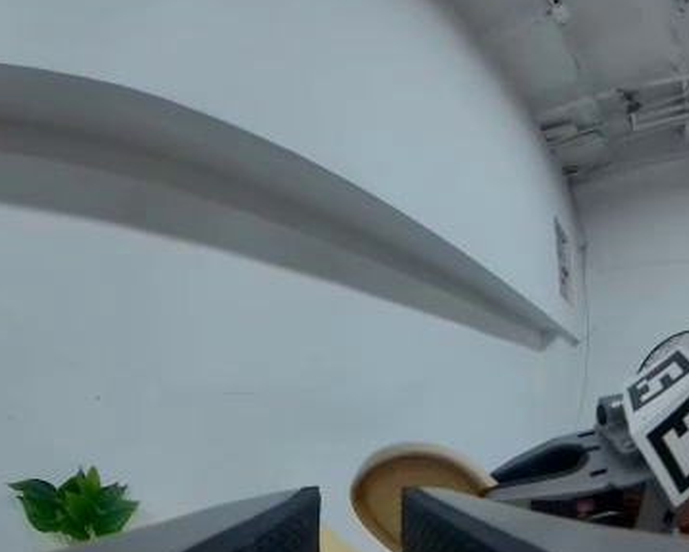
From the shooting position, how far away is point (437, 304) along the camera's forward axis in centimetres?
100.3

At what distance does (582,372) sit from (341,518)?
2.511 meters

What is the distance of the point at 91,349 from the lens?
1.315 feet

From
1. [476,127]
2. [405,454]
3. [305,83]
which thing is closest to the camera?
[405,454]

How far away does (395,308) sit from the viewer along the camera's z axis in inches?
33.99

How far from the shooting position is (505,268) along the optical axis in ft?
3.474

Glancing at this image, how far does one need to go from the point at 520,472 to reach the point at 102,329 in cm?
62.8

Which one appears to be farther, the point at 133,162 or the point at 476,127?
the point at 476,127

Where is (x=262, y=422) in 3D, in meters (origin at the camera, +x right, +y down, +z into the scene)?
(-0.179, 0.303, 0.551)

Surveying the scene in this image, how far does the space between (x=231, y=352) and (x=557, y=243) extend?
218.4 cm

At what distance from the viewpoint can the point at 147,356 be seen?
0.454m

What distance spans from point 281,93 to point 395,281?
576 mm

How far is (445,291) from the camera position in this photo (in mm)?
1049

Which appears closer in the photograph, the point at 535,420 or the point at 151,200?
the point at 151,200

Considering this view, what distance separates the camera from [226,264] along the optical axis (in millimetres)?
583

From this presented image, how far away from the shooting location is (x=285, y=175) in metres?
0.601

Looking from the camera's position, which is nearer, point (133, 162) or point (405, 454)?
point (405, 454)

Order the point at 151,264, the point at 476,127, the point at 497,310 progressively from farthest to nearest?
1. the point at 497,310
2. the point at 476,127
3. the point at 151,264

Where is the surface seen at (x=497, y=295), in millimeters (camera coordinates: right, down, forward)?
(675, 65, 1196)

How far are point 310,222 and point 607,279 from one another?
283.7 centimetres

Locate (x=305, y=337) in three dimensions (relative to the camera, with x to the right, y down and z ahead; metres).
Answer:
(-0.092, 0.140, 0.657)

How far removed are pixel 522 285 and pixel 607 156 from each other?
2437 millimetres

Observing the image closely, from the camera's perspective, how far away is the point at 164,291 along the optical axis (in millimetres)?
499
